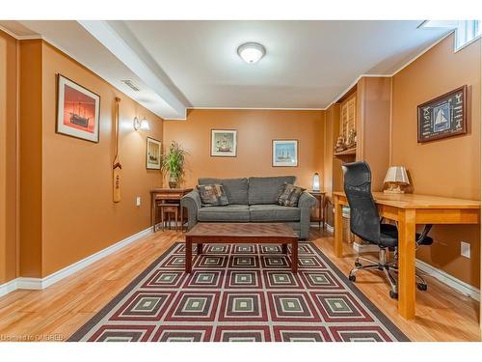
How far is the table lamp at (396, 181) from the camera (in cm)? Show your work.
Edge pixels: (396, 165), (396, 193)
Actual size ≈ 31.0 cm
Size in pixels = 193 − 165 = 28 px
Focal length ≈ 250 px
Distance from the camera = focal length × actual size ÷ size in pixels = 250 × 31.0 ÷ 28 = 276.8 cm
